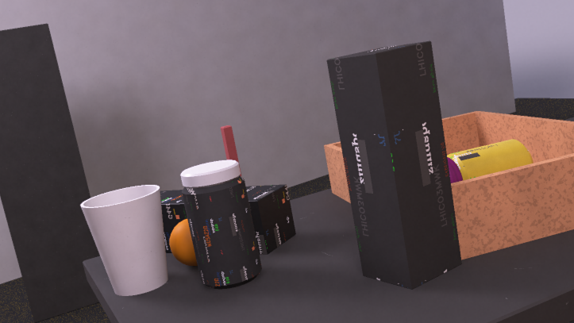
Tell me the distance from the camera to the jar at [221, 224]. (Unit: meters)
about 0.662 m
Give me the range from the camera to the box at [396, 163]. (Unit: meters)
about 0.574 m
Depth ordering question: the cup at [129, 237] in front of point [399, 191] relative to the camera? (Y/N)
N
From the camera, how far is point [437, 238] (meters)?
about 0.609 m
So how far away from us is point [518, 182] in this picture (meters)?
about 0.647 m
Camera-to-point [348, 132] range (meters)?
about 0.609 m
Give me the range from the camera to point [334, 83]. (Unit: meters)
about 0.607 m
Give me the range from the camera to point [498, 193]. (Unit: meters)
about 0.643 m
